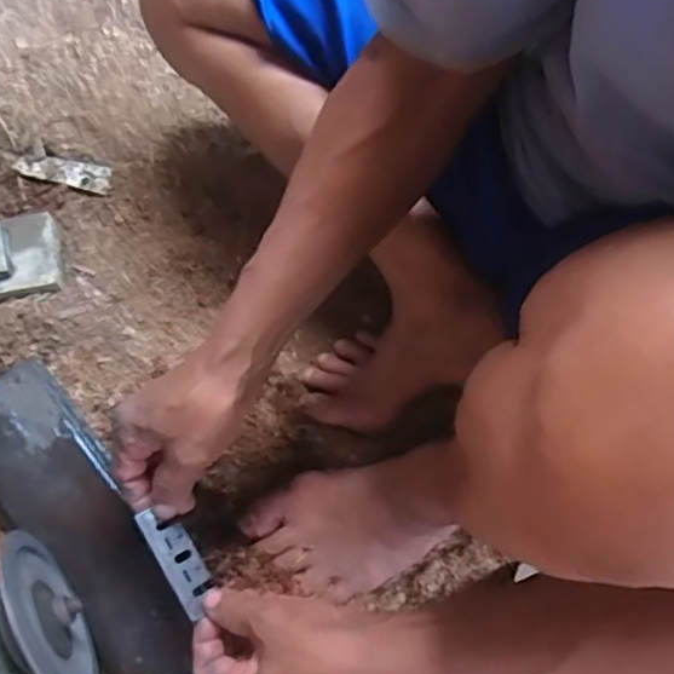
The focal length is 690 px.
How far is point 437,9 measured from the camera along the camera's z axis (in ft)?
1.14

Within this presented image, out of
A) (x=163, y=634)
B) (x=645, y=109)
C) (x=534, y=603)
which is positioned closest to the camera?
(x=645, y=109)

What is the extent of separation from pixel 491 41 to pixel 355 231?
13.7 cm

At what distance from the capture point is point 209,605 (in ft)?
1.51

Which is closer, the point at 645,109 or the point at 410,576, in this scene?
the point at 645,109

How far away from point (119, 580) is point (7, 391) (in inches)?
7.36

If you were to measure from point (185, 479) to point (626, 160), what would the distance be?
12.80 inches

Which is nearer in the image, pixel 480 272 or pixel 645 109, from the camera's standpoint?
pixel 645 109

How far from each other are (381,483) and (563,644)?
0.21 meters

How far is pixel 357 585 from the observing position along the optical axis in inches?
22.72

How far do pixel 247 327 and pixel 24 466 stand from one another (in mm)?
261

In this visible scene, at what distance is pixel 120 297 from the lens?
2.158 ft

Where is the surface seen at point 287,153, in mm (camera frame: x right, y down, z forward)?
(-41, -149, 558)

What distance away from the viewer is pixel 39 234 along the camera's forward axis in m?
0.65

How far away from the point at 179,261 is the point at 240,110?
6.90 inches

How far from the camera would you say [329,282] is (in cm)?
45.5

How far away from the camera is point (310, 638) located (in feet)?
1.33

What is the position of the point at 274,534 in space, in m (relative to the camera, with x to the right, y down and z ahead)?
(-0.055, 0.170, 0.585)

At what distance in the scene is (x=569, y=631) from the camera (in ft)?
1.26

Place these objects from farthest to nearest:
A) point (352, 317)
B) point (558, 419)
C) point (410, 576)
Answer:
point (352, 317), point (410, 576), point (558, 419)

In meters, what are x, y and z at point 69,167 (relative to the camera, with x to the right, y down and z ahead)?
(-0.273, -0.172, 0.694)

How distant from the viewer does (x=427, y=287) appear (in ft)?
1.79

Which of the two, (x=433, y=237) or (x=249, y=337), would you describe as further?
(x=433, y=237)
